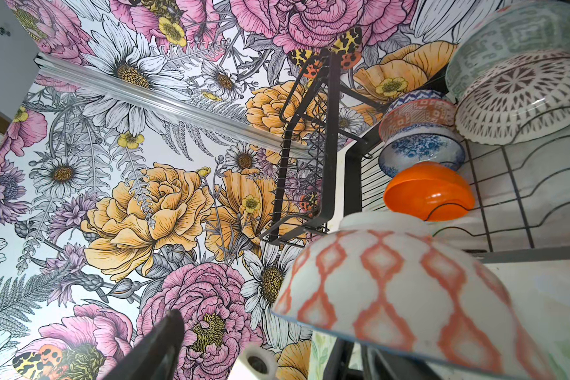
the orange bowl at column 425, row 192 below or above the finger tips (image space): Above.
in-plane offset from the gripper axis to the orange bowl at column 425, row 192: 24.4 cm to the right, 6.8 cm down.
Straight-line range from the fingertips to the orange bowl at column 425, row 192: 35.8 cm.
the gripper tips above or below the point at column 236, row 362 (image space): Above.
